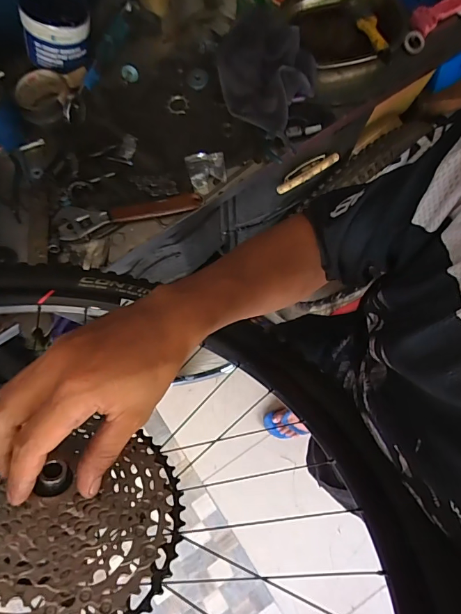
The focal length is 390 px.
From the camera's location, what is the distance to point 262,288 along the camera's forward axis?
35.8cm

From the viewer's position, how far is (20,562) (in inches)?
9.72

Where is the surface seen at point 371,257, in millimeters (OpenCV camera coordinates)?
(131, -46, 363)

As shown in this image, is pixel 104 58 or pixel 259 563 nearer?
pixel 104 58

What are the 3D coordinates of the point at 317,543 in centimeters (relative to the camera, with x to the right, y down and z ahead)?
(28.7, 78.3, 129.8)

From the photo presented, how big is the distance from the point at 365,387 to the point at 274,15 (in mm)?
663

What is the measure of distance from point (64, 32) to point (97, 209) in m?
0.263

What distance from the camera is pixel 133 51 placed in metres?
0.681

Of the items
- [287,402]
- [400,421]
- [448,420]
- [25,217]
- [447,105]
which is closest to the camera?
[448,420]

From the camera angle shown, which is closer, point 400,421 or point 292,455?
point 400,421

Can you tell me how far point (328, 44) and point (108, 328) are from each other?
72.7 cm

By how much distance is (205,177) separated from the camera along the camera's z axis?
0.636m

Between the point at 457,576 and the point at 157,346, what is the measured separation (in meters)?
0.331

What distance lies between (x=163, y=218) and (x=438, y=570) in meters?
0.555

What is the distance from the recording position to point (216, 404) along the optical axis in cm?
135.4

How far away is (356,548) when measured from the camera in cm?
126.5

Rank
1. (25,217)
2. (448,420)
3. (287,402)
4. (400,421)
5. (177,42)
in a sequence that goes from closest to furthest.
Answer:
(448,420) → (400,421) → (287,402) → (25,217) → (177,42)

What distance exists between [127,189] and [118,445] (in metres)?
0.484

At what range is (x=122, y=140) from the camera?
0.653 m

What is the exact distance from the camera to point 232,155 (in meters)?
0.646

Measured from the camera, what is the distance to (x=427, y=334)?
0.283 meters

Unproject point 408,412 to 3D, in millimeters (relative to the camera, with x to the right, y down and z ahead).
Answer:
(155, 92, 342)
